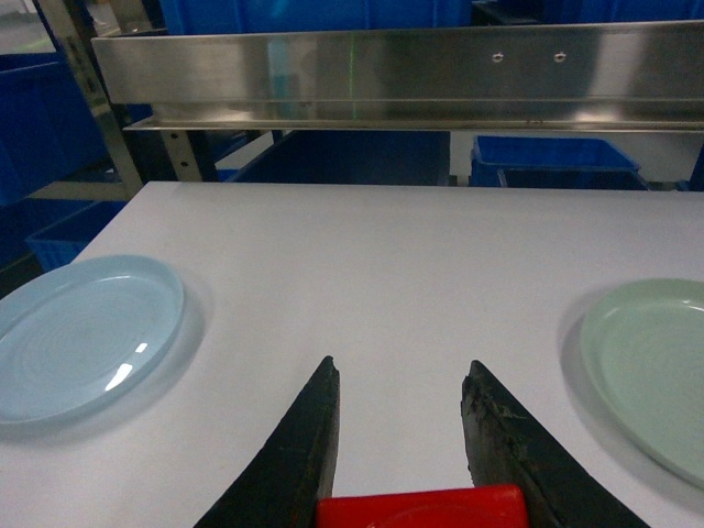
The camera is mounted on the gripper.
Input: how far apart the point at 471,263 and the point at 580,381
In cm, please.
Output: roughly 15.7 cm
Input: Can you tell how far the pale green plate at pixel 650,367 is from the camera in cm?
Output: About 33.6 cm from the camera.
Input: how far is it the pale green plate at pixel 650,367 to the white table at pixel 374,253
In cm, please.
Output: It's about 26.2 cm.
